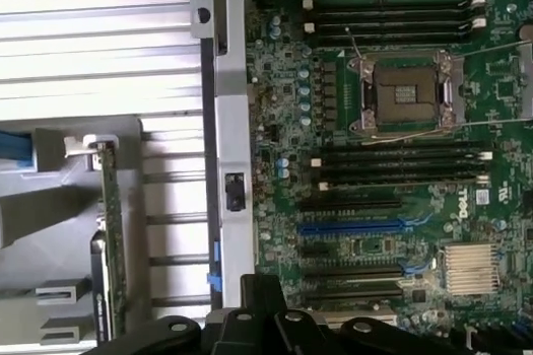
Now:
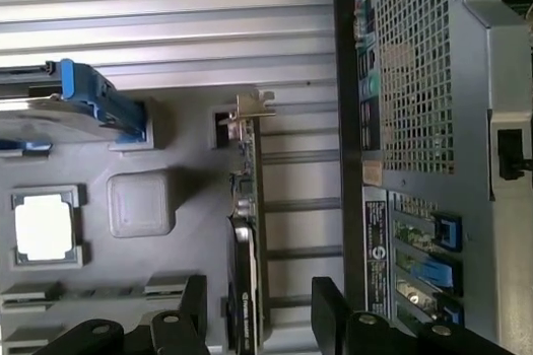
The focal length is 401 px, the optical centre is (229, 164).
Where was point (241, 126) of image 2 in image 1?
[96, 156]
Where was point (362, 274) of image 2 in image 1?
hidden
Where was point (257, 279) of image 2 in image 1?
[111, 283]
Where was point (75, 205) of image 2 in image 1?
out of view
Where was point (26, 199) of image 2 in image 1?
out of view
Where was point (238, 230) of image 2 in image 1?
[95, 242]
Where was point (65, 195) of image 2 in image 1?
out of view
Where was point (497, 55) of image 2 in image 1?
[223, 116]
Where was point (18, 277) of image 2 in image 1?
out of view
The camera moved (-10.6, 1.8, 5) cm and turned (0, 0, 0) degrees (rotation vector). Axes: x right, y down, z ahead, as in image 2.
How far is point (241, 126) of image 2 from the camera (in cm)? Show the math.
Same point in image 1: (96, 156)
Lens distortion: small
With the camera's turn undone = (96, 156) rotated by (0, 0, 0) degrees = (96, 156)
Parallax in x = 96 - 241 = -145 px
Pixels from centre = 96 - 229 = -133 px
Depth = (focal length * move right - pixels from centre * move ahead) / parallax = (401 * (-10.6) - (-133) * 5) / (-145) = (-4250.6 - (-665)) / (-145) = -3585.6 / (-145) = 24.7 cm
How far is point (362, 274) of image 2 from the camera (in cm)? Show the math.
Same point in image 1: hidden, so can't triangulate
Estimated depth ~ 30.9 cm
